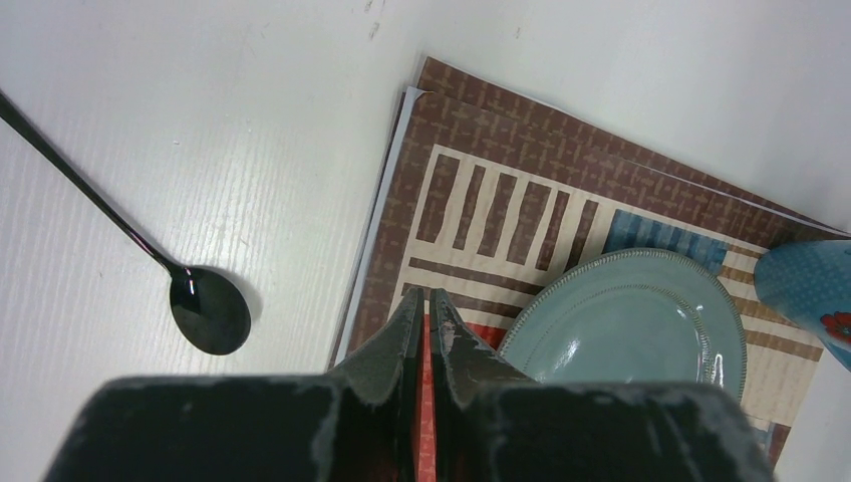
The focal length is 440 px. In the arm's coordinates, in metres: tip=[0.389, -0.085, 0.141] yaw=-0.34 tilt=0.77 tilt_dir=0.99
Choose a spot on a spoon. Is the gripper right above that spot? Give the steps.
Spoon: pixel (211, 313)
Spot straight below the gripper: (381, 244)
Offset right in the image ≈ -0.098 m
Offset up in the image ≈ -0.035 m
Image right, in the arm's axes = (cos(yaw), sin(yaw)) = (cos(-0.34), sin(-0.34)) = (0.943, -0.333)
Image up, in the arm's axes = (-sin(yaw), cos(yaw)) = (0.333, 0.943)
Move = offset right · image right + offset up · image up = -0.098 · (0.943, -0.333) + (-0.035) · (0.333, 0.943) = (-0.104, 0.000) m
Goal = tip + move = (0.389, -0.085) + (-0.104, 0.000) = (0.285, -0.085) m
Length of the move = √((-0.104)² + 0.000²) = 0.104 m
Lined up (within 0.02 m)? 0.104 ≥ 0.02, so no
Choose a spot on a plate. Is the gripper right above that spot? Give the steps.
Plate: pixel (633, 320)
Spot straight below the gripper: (381, 244)
Offset right in the image ≈ 0.185 m
Offset up in the image ≈ -0.064 m
Image right, in the arm's axes = (cos(yaw), sin(yaw)) = (cos(-0.34), sin(-0.34)) = (0.943, -0.333)
Image up, in the arm's axes = (-sin(yaw), cos(yaw)) = (0.333, 0.943)
Move = offset right · image right + offset up · image up = 0.185 · (0.943, -0.333) + (-0.064) · (0.333, 0.943) = (0.153, -0.122) m
Goal = tip + move = (0.389, -0.085) + (0.153, -0.122) = (0.542, -0.207) m
Length of the move = √(0.153² + (-0.122)²) = 0.196 m
Lined up (within 0.02 m)? 0.196 ≥ 0.02, so no
